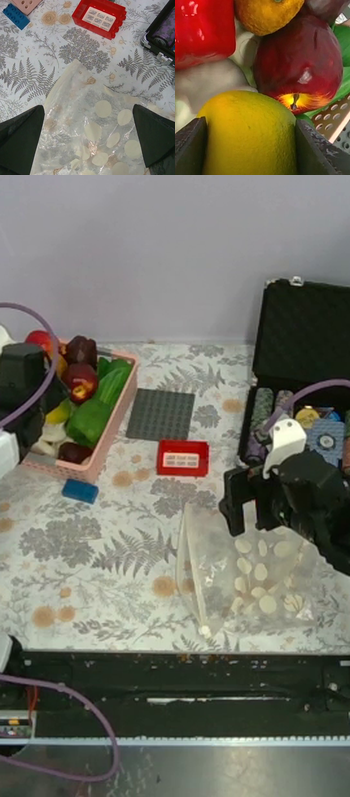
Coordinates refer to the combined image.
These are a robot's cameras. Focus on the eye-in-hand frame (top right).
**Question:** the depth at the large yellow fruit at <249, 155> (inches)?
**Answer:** 4.9 in

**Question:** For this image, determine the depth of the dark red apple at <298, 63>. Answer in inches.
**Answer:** 8.4 in

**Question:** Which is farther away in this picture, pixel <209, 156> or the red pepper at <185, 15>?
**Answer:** the red pepper at <185, 15>

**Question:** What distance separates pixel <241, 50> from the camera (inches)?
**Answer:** 9.8 in

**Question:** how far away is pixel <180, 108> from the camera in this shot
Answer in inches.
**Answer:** 8.4 in

